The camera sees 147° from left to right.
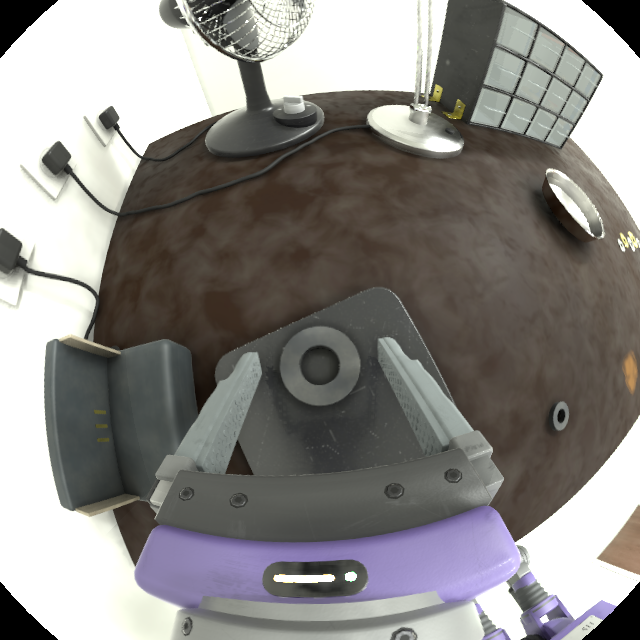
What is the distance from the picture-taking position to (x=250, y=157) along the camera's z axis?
0.998ft

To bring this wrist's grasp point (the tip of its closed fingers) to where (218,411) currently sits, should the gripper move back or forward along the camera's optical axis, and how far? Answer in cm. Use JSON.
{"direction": "back", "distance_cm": 6.7}

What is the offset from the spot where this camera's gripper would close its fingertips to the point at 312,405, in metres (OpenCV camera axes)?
(-0.005, 0.039, 0.014)

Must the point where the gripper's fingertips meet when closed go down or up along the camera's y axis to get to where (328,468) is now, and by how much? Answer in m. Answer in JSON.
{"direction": "down", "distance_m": 0.086}

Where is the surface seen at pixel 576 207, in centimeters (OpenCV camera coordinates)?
(47.8, -21.0, 25.0)

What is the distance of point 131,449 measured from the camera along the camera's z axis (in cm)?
14.6

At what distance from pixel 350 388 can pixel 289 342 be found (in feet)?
0.188

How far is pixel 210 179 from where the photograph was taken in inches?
11.60

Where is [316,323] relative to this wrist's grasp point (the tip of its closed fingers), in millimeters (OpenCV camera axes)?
(-2, -22, 34)

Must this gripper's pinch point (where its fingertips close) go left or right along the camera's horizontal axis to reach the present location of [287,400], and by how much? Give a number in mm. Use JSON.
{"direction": "left", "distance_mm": 24}

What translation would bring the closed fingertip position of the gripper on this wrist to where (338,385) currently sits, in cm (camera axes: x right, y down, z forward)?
(1.4, 2.3, 1.0)

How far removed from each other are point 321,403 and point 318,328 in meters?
0.057

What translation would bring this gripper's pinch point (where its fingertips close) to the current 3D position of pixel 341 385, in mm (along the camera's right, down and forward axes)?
(17, 23, 10)

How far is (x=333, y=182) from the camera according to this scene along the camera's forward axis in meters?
0.274

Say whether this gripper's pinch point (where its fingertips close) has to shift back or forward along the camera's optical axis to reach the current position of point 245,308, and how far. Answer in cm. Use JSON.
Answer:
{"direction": "forward", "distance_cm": 6.1}

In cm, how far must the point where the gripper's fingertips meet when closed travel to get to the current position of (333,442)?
6.7

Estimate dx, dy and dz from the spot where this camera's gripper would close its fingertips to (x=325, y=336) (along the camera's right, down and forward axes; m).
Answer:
(0.005, -0.012, 0.022)

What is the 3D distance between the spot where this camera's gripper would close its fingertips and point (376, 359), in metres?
0.050

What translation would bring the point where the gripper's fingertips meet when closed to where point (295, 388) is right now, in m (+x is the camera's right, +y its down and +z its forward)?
(-0.017, 0.025, 0.011)

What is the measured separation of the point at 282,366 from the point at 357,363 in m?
0.056
